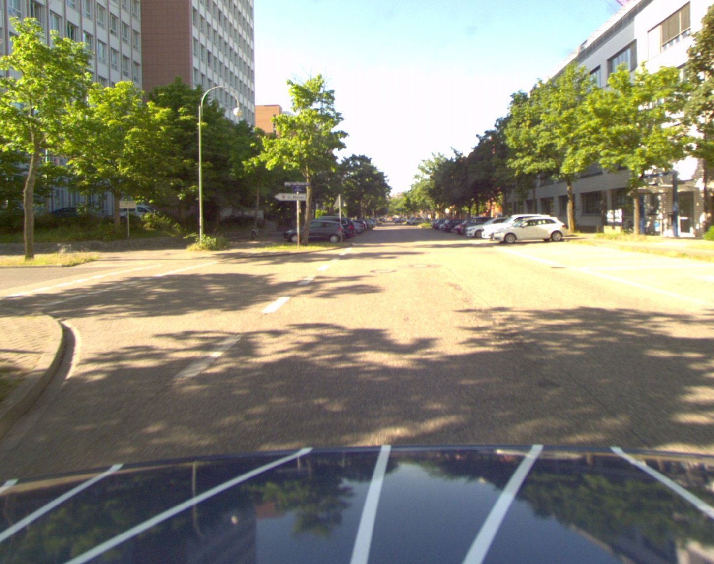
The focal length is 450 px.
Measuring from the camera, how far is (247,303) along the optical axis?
951cm

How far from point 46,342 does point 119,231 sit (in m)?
19.7

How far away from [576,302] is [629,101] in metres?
15.5

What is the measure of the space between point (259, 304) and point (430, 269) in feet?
21.0

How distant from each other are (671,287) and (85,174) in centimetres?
2492

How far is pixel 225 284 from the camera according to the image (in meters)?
12.2

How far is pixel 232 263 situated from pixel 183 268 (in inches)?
71.5

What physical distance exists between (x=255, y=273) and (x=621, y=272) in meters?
10.9

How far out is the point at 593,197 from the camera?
37879 millimetres

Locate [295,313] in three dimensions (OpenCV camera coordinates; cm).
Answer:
(-104, 52, 819)

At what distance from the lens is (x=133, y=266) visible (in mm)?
18224

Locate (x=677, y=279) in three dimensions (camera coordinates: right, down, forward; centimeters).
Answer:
(812, -8, 1086)

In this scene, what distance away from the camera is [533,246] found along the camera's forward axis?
23192mm

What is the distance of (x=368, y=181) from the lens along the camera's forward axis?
214 ft

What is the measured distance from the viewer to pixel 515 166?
28580 millimetres

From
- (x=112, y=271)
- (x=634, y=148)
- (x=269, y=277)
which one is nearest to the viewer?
(x=269, y=277)

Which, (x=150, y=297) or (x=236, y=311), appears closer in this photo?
(x=236, y=311)

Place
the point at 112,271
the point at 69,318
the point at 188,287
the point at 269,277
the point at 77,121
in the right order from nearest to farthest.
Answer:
the point at 69,318
the point at 188,287
the point at 269,277
the point at 112,271
the point at 77,121

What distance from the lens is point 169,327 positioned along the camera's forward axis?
7.56 m

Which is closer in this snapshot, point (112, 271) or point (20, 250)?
point (112, 271)

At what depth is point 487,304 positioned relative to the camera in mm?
8346

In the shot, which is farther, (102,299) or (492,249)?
(492,249)

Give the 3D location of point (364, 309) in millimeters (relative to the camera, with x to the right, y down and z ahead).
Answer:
(177, 473, 8390)
